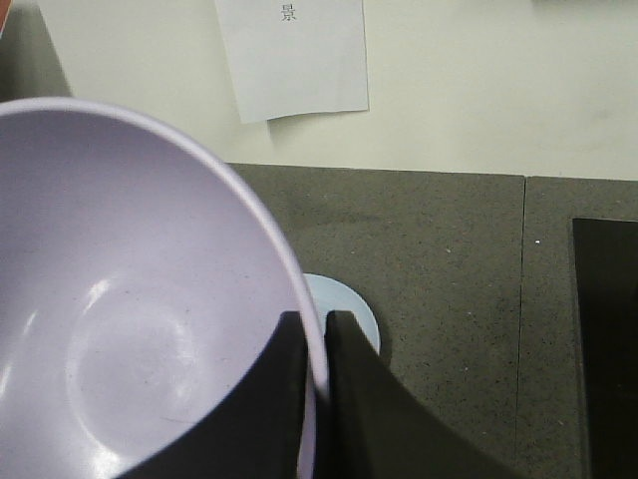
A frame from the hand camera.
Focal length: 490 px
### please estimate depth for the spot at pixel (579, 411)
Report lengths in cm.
Roughly 47.5 centimeters from the viewpoint.

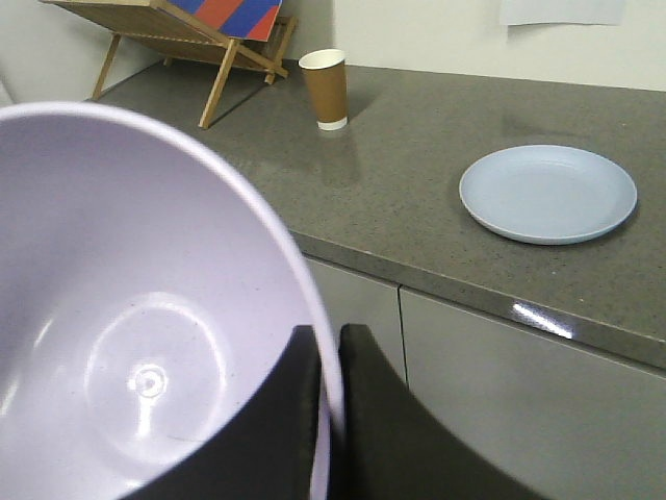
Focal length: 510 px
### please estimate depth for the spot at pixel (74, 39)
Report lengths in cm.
Roughly 131.9 centimeters from the viewpoint.

